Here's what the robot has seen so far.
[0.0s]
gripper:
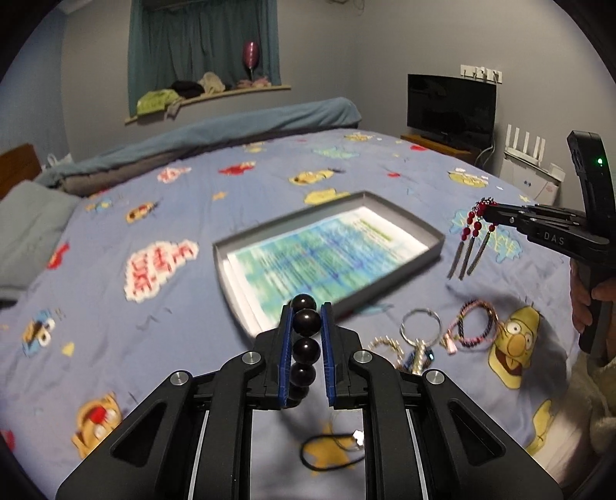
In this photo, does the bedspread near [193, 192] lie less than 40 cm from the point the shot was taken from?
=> No
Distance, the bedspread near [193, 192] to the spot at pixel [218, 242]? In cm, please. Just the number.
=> 35.4
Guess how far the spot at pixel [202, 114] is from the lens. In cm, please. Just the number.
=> 174.9
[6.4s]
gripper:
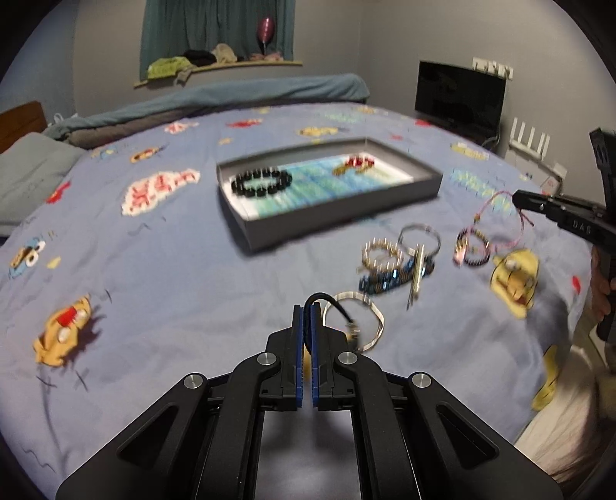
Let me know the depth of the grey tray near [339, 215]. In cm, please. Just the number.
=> 24.9
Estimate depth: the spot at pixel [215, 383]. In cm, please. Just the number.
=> 6.9
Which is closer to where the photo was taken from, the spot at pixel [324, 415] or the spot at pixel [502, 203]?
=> spot at pixel [324, 415]
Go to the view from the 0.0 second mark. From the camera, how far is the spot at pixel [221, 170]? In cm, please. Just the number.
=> 73.1
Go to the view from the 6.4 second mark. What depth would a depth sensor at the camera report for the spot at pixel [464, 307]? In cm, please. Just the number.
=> 17.0
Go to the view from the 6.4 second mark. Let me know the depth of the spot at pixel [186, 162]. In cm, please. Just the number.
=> 43.2
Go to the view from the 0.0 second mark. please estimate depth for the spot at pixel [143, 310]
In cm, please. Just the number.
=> 27.1
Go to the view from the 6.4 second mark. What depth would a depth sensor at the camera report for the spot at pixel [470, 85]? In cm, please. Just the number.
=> 95.4
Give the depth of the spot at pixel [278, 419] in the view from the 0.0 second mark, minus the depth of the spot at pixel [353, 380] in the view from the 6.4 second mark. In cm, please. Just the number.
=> 10.2
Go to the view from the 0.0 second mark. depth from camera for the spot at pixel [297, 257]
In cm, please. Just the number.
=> 34.8
